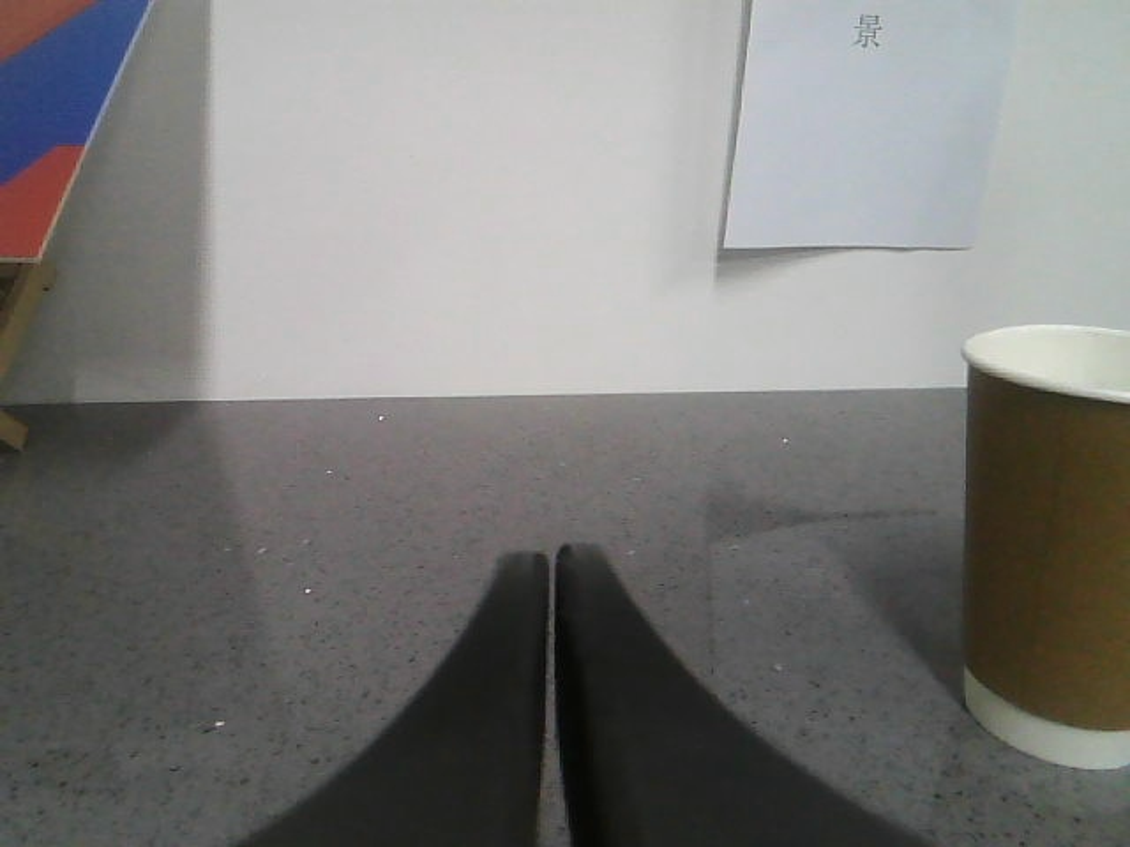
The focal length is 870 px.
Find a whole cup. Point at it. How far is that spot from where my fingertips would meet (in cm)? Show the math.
Where the fingertips would meet: at (550, 605), depth ≈ 12.0 cm
Whole cup: at (1049, 387), depth ≈ 25.5 cm
Forward = object depth - fingertip depth = 25.5 - 12.0 = 13.5 cm
Right of the fingertips ≈ 14.4 cm
Down from the fingertips ≈ -3.0 cm
Straight-line distance = sqrt(forward^2 + right^2 + down^2) = sqrt(13.5^2 + 14.4^2 + (-3.0)^2) = 20.0 cm
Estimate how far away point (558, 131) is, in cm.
64.6
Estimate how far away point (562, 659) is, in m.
0.10
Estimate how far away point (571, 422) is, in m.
0.63
